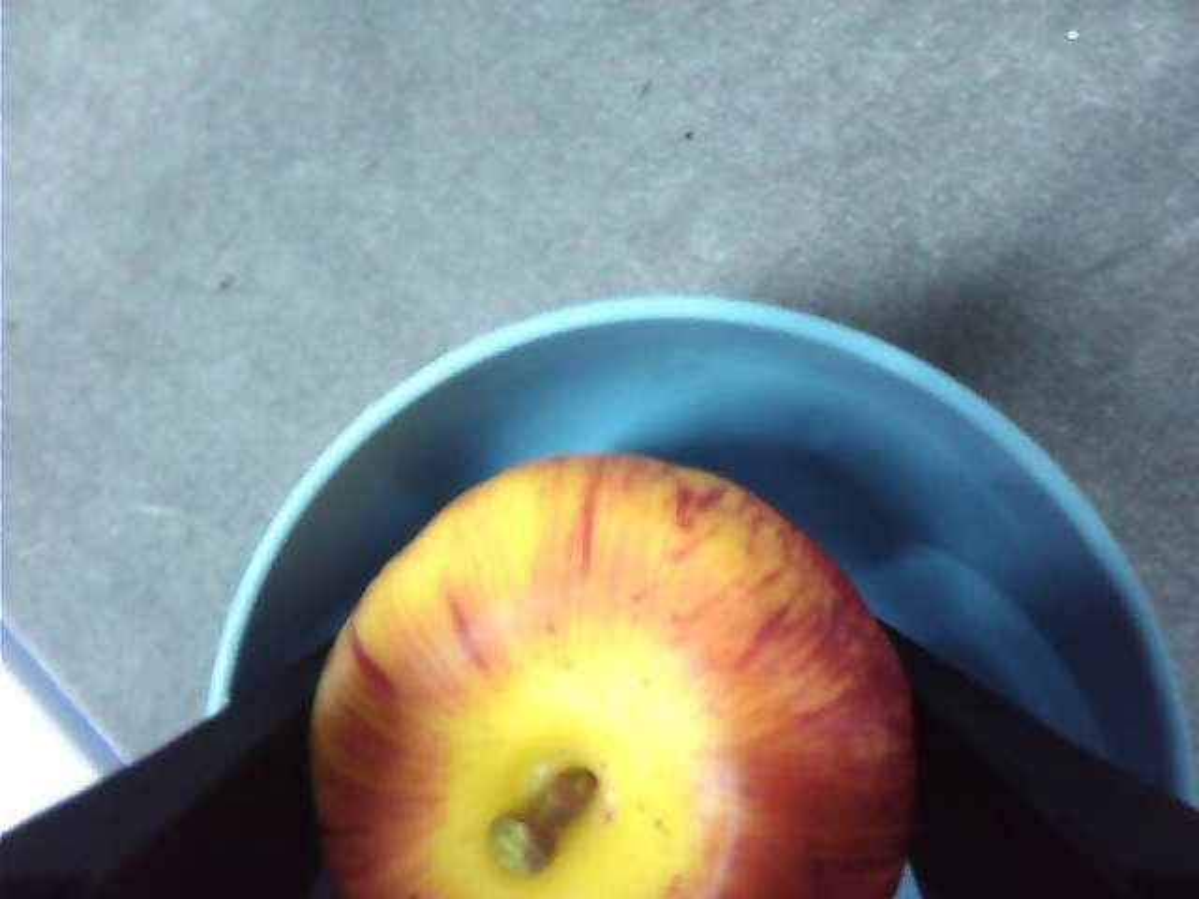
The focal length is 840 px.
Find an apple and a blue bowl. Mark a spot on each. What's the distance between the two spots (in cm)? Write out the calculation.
Apple: at (613, 684), depth: about 8.5 cm
Blue bowl: at (963, 534), depth: about 11.6 cm
Difference in the image plane: about 4.9 cm
Depth difference = 11.6 - 8.5 = 3.1 cm
Total distance = sqrt(difference in the image plane^2 + depth difference^2) = sqrt(4.9^2 + 3.1^2) = 5.8 cm
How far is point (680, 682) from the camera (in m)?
0.08
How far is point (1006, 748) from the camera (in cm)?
8.5
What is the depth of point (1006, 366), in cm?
15.2
